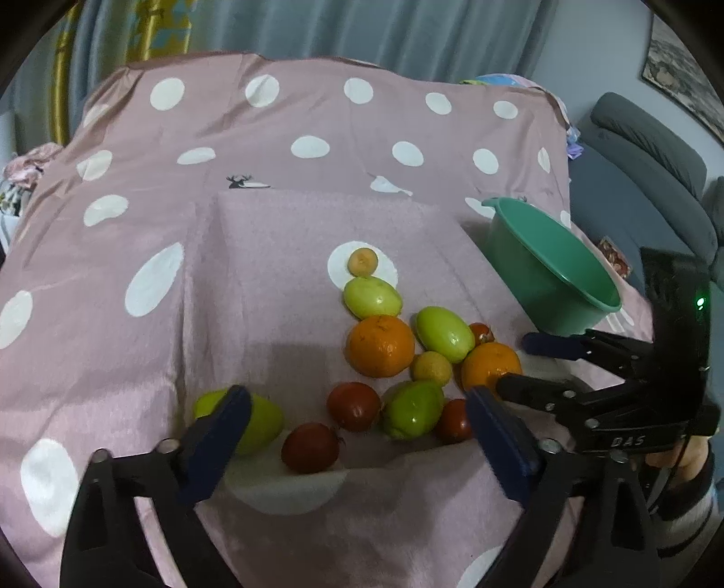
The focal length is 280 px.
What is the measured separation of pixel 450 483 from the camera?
118 mm

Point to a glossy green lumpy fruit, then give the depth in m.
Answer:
(413, 408), 0.147 m

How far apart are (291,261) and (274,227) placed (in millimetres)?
44

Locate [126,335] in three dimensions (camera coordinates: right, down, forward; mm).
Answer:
(-168, 19, 147)

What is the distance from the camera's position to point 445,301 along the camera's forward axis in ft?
0.818

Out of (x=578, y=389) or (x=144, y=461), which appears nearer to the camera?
(x=144, y=461)

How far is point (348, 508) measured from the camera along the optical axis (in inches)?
4.08

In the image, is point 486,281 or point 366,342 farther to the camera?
point 486,281

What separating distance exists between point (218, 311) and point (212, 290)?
17 mm

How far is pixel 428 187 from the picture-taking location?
1.472 ft

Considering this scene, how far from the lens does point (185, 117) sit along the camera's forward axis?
0.341 m

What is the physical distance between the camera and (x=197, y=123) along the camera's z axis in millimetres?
356

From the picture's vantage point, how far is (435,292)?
255mm

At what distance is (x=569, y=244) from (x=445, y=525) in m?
0.406

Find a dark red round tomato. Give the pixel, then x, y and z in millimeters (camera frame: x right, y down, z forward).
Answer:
(310, 447), at (-25, 71, 128)

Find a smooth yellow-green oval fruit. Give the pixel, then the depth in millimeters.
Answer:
(262, 423), 127 millimeters

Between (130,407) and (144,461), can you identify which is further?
(130,407)

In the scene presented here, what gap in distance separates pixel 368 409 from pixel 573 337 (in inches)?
6.74

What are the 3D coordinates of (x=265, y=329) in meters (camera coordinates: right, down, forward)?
(-0.068, 0.015, 0.193)

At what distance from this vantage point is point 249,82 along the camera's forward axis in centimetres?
35.6
